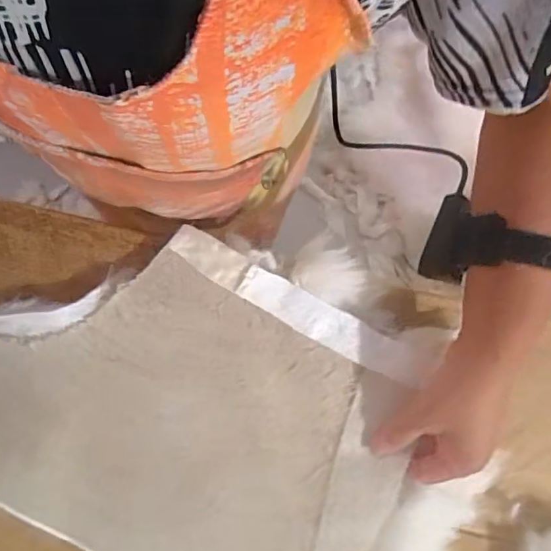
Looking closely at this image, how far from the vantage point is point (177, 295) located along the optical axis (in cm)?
43.3

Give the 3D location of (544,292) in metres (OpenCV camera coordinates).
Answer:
(0.182, 0.012, 0.365)

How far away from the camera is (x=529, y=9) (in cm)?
22.6

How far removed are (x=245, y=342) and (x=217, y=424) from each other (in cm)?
7.3

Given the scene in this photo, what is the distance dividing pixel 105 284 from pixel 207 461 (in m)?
0.174

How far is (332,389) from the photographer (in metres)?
0.429

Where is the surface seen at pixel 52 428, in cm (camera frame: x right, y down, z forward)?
(-18.7, 12.8, 40.3)

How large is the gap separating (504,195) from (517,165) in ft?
0.069

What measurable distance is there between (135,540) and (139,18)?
14.79 inches

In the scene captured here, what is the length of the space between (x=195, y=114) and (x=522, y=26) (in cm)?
15.1

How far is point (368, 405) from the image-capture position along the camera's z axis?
42.7 cm

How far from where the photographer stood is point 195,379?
0.427m

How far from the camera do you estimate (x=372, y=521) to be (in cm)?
41.7

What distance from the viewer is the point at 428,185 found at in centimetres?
140.2

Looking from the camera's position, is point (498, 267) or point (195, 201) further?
point (195, 201)

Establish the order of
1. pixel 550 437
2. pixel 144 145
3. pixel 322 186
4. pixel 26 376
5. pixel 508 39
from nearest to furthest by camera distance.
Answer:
pixel 508 39
pixel 144 145
pixel 26 376
pixel 550 437
pixel 322 186

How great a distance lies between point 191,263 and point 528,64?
285 millimetres

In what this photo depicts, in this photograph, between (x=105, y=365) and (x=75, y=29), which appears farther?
(x=105, y=365)

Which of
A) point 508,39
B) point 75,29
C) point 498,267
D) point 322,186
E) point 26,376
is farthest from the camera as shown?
point 322,186

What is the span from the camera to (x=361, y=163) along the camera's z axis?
4.809 ft

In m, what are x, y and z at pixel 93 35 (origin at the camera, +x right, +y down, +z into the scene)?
(-0.082, -0.107, 0.215)

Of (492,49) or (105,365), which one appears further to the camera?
(105,365)

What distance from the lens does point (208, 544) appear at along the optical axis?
1.316 feet
